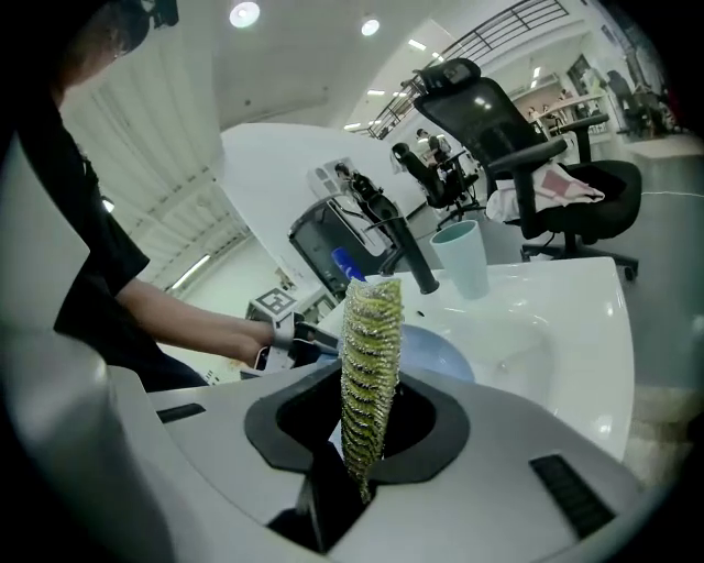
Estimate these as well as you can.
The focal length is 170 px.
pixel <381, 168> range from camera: 328 centimeters
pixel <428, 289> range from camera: 36 centimeters
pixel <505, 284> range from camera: 23 centimeters
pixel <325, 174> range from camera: 262 centimeters
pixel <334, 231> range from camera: 153 centimeters
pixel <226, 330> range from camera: 22 centimeters
